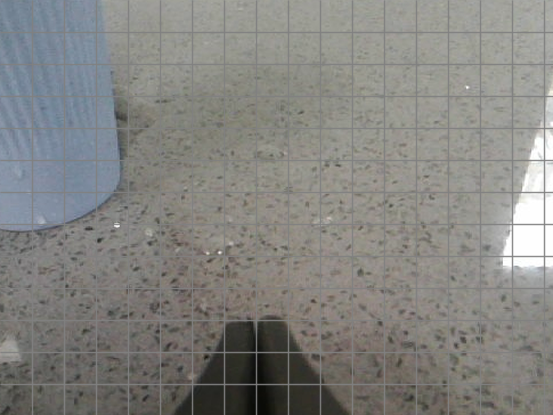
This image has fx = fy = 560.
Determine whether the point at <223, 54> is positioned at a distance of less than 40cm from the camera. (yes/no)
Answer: Yes.
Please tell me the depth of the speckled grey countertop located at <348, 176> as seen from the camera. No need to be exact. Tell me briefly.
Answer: Roughly 22cm.
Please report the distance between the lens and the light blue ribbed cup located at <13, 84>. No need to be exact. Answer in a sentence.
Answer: The light blue ribbed cup located at <13, 84> sits about 16cm away.
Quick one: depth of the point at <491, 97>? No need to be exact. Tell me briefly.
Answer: Close to 27cm.
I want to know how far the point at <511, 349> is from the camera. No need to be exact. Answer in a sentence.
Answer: The camera is 15cm from the point at <511, 349>.
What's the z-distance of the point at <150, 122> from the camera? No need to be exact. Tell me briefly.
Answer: 26cm or so.
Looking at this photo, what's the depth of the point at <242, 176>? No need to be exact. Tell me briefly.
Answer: Depth: 22cm.
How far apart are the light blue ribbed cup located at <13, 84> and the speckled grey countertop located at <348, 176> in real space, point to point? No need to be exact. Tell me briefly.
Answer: Approximately 12cm.
